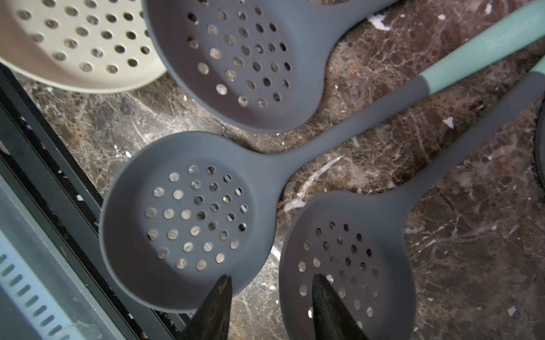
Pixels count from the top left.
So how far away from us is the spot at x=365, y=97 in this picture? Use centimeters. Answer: Close to 13.8 cm.
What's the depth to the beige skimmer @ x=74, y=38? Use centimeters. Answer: The camera is 11.6 cm from the beige skimmer @ x=74, y=38.
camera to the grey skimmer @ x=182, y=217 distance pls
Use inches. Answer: Maybe 5.0 in.
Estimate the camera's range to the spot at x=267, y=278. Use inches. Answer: It's roughly 6.3 in from the lens.
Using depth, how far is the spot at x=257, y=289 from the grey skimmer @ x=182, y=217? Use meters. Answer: roughly 0.087 m
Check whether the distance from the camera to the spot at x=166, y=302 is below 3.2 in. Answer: No
